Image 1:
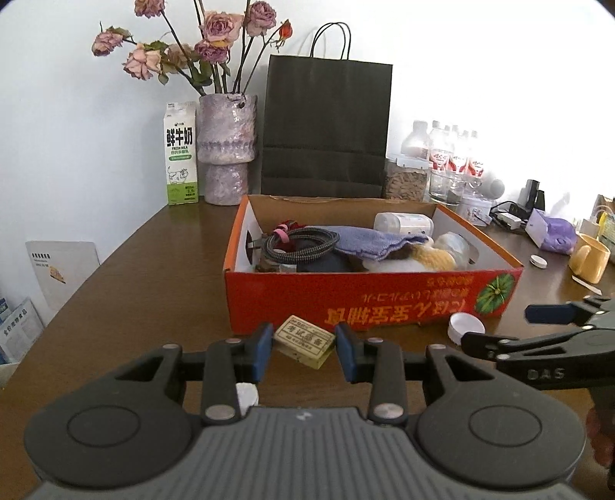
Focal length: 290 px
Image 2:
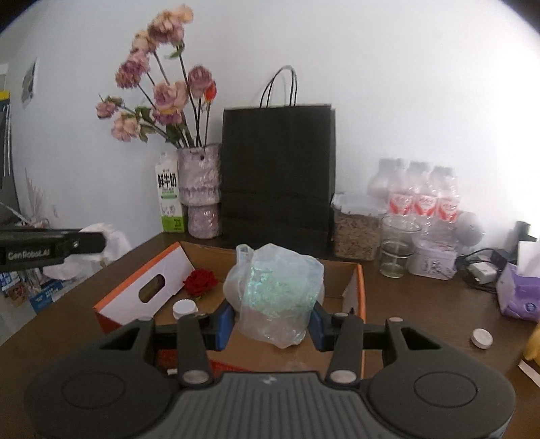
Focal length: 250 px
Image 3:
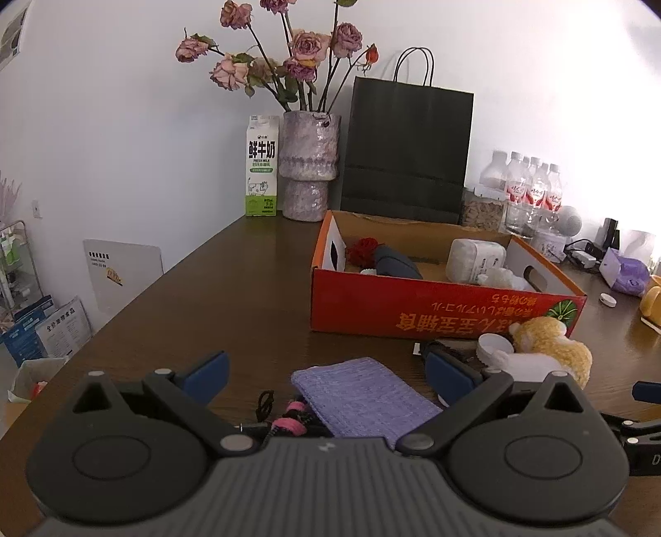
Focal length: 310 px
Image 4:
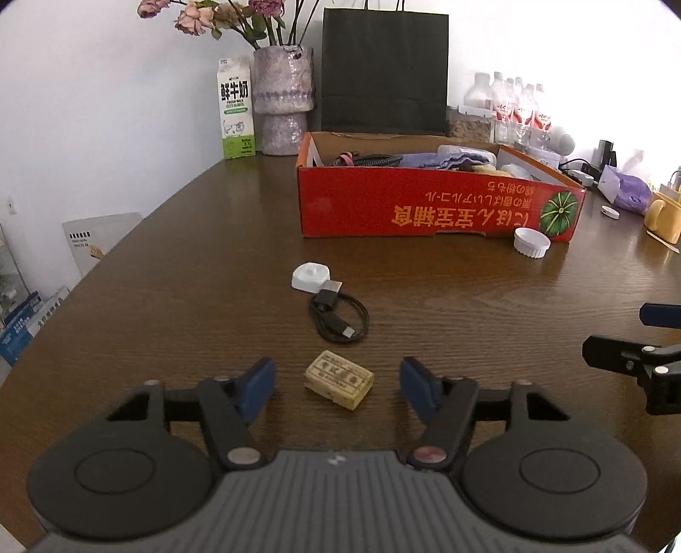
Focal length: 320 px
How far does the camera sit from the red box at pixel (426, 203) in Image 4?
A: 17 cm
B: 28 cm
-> B
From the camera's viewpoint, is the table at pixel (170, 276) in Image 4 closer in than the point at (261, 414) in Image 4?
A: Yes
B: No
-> B
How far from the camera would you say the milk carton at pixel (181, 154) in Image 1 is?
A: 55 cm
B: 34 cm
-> A
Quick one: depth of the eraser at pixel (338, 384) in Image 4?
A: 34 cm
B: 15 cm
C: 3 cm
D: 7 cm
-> B
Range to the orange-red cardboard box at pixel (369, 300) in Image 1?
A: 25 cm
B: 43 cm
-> A
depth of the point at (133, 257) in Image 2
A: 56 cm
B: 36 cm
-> A
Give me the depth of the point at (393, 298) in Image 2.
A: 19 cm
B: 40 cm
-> B
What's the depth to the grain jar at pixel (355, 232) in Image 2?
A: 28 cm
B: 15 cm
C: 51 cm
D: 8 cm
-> C
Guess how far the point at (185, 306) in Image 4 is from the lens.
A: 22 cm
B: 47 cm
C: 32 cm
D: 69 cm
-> A
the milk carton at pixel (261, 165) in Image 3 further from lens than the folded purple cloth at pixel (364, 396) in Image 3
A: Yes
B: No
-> A
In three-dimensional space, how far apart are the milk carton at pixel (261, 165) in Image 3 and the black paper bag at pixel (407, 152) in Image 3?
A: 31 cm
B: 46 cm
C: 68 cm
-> A
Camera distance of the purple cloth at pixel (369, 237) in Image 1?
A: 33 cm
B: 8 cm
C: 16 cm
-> A
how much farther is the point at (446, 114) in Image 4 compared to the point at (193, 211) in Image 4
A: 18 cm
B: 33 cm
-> A
